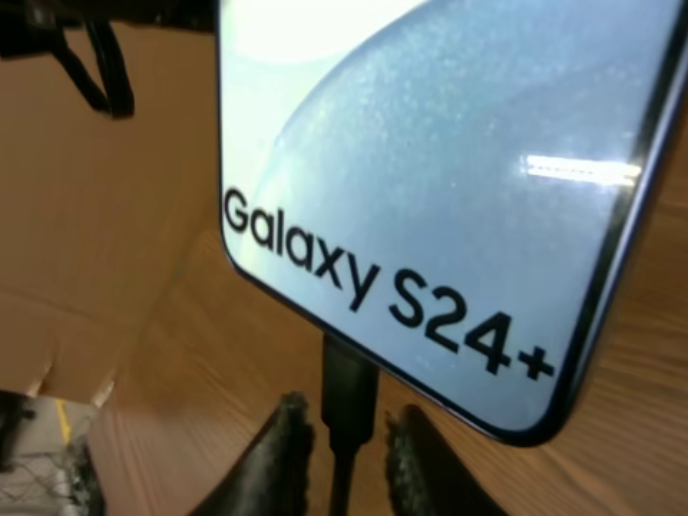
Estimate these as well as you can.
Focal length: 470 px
- Distance from camera to the spot at pixel (59,346): does it exceed 200 cm?
= No
- Estimate how far from the lens the spot at pixel (174,132) is. Answer in cm. A rough figure will do. Number only.
= 73
- The spot at pixel (565,447) and the spot at pixel (2,93): distance, in cm? A rough figure will do. Number only.
= 73
- Along the viewing direction, how far away is the spot at pixel (565,447), in cm? A rough figure will do. Number only.
= 33
- Looking at this photo, what's the depth of the spot at pixel (13,80), in cm? A rough figure will do. Number only.
= 59
- Give the depth of the spot at pixel (222,354) relative to the camera. Answer in cm. A rough figure will do. Number only.
= 65
